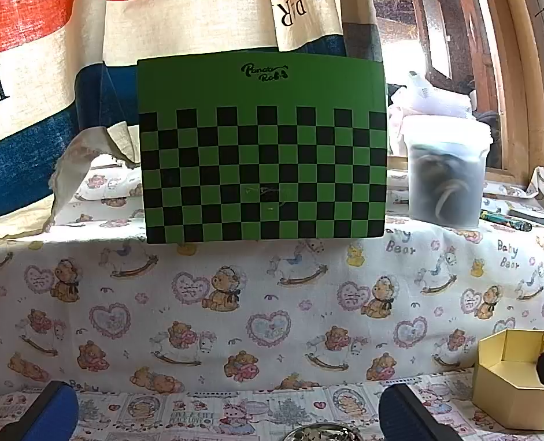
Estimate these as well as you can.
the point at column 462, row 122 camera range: 29.2 cm.
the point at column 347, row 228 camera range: 25.3 cm.
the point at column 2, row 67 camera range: 21.4 cm.
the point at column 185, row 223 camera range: 23.7 cm.
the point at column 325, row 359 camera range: 29.3 cm.
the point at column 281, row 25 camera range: 37.1 cm.
